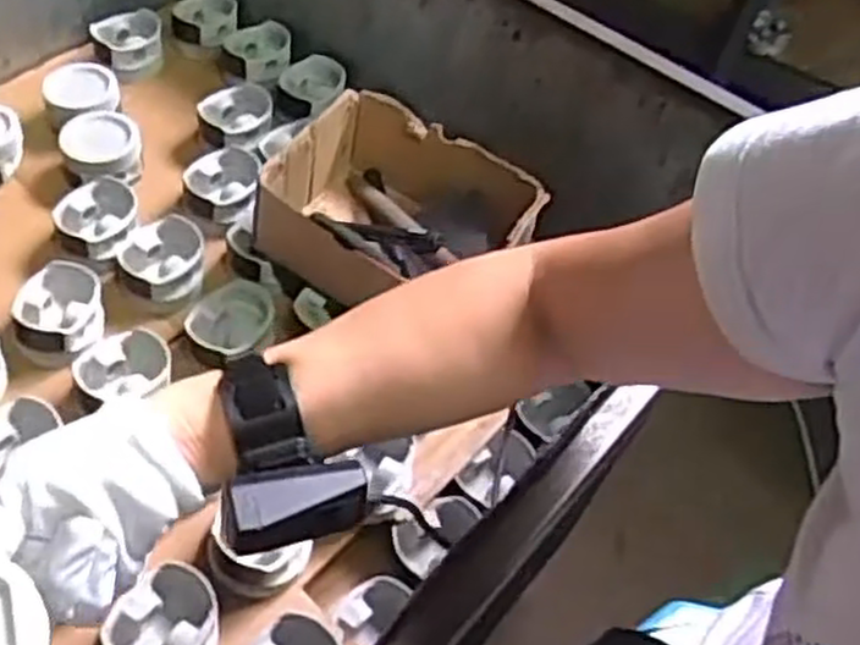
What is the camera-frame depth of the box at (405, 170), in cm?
80.6
